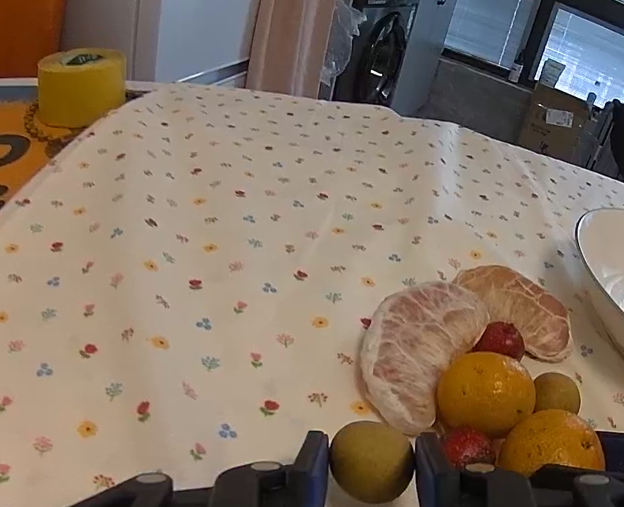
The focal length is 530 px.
Looking at this photo, what's the depth of pixel (352, 74) (m)? No need to be exact.
1.69 m.
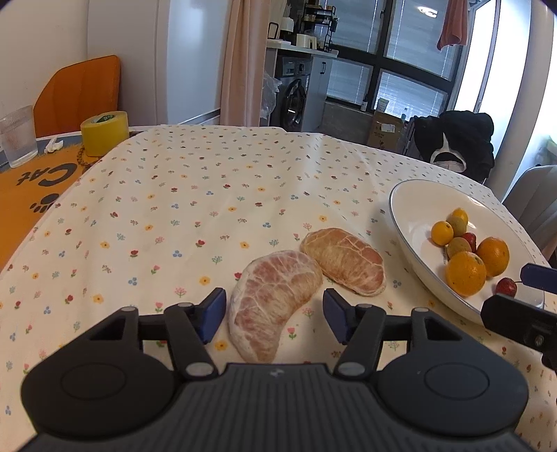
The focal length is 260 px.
Looking at this photo, what's the depth of pixel (328, 145) (m)? No need to be exact.
0.41 m.
